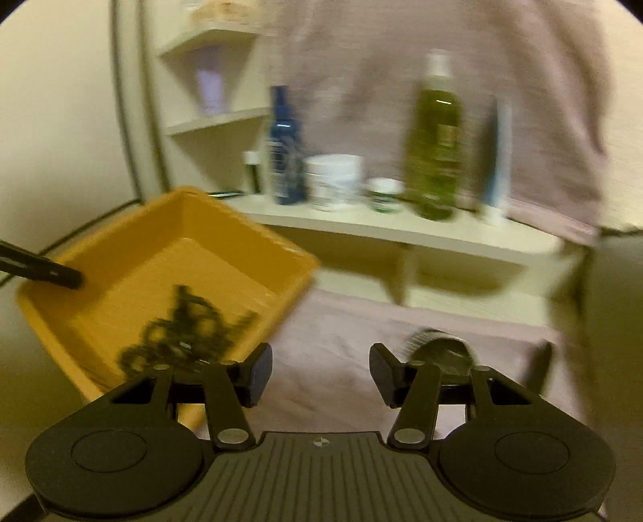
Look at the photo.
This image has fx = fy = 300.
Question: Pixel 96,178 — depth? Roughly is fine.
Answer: around 0.44 meters

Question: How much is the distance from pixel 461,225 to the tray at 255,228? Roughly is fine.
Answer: around 0.24 meters

